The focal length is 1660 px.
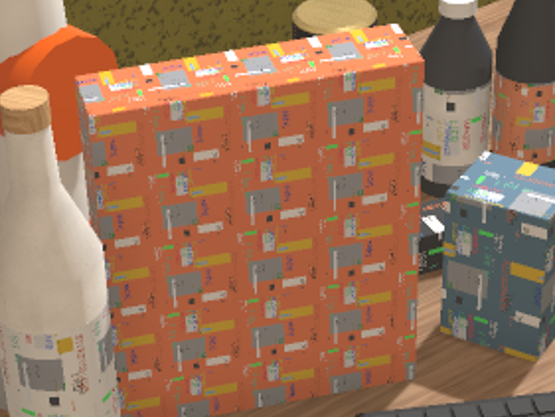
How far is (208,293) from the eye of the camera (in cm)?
114.2

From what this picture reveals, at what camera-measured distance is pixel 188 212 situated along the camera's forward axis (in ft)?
3.616

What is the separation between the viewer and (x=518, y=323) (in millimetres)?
1236

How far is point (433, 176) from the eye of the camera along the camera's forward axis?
4.680ft

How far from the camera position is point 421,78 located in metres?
1.095

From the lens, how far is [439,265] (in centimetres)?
134.5

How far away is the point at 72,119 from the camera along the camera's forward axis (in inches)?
49.92

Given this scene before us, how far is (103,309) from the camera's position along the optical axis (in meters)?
1.064

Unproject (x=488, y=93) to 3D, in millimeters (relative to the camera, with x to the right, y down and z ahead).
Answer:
(171, -93, 1395)

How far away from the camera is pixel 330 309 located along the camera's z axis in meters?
1.178
